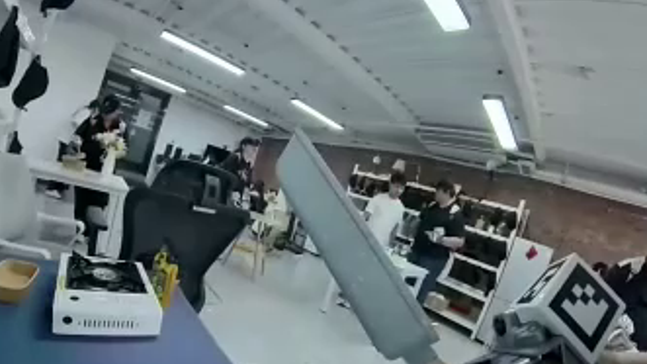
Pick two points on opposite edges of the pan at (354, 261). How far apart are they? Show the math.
Actual size ~ 3.9 cm
Opposite edges: (338, 285), (387, 252)
Size in pixels = sqrt((387 - 338)**2 + (285 - 252)**2) = 59 px
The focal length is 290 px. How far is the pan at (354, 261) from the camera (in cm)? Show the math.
Distance from the camera = focal length * actual size / size in pixels = 290 * 3.9 / 59 = 19.2 cm
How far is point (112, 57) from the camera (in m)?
4.330
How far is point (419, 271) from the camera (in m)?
2.777
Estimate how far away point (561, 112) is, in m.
2.408
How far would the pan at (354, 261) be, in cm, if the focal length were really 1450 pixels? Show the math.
Distance from the camera = focal length * actual size / size in pixels = 1450 * 3.9 / 59 = 95.8 cm
